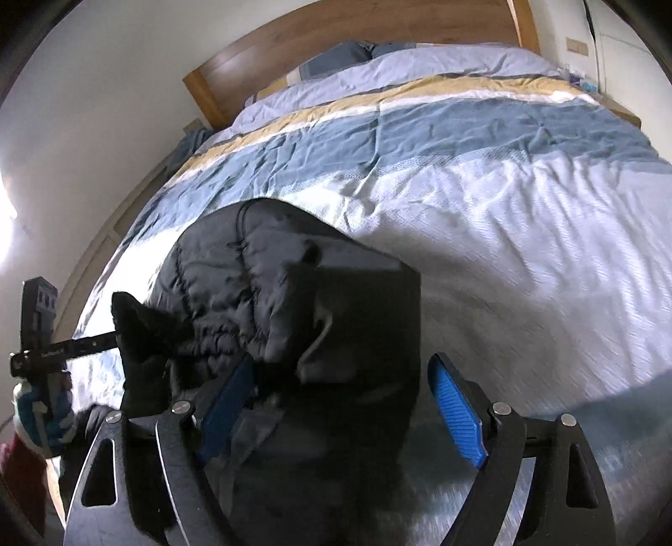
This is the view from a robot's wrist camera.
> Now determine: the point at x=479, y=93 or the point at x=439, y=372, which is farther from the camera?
The point at x=479, y=93
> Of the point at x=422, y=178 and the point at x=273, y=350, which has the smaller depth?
The point at x=273, y=350
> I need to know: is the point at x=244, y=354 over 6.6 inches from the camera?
No
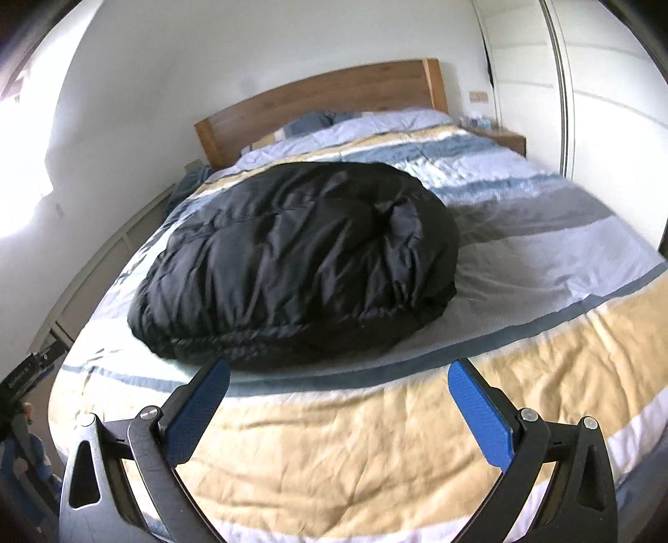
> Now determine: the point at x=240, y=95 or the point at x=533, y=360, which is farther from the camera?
The point at x=240, y=95
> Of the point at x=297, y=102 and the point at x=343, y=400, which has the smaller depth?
The point at x=343, y=400
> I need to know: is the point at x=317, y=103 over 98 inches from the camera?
No
